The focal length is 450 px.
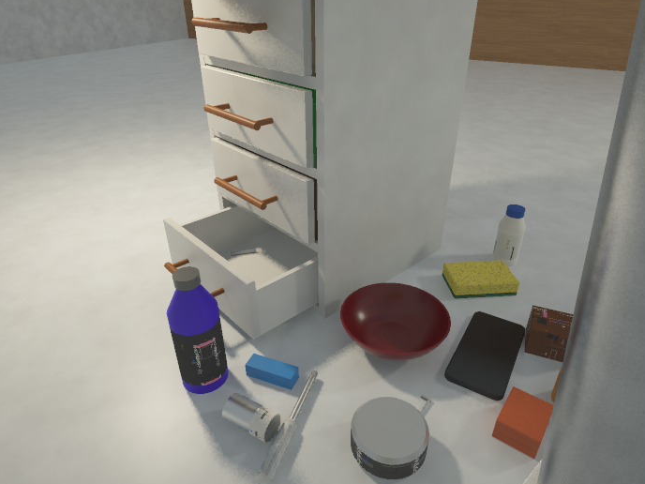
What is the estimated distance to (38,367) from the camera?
612 mm

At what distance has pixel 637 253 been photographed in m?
0.201

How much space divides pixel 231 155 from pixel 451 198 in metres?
0.580

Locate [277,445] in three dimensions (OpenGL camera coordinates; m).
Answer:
(-0.050, -0.221, -0.488)

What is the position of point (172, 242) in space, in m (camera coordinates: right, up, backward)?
(-0.249, -0.001, -0.744)

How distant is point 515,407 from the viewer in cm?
51.1

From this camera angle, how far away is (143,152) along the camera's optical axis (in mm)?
1359

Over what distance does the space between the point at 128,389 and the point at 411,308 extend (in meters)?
0.410

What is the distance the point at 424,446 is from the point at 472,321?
0.256m

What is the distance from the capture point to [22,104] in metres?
1.880

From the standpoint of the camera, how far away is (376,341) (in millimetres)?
642

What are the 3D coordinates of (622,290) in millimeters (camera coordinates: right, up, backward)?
(143, -23, -212)

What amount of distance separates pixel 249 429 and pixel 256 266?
332 millimetres

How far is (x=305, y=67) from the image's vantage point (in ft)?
1.683

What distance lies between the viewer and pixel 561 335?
1.945 ft

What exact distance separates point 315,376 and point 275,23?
1.434ft

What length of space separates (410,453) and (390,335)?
21.2cm

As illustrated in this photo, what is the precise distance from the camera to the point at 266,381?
58.5 cm
